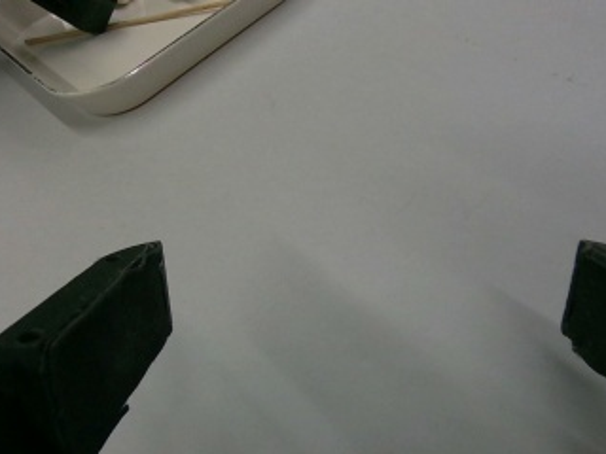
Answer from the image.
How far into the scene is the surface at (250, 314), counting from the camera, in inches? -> 4.9
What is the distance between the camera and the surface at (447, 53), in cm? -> 17.1
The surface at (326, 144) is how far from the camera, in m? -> 0.157
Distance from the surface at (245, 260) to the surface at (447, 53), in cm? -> 12.2
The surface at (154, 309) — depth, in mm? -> 83
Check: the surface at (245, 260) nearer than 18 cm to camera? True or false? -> True
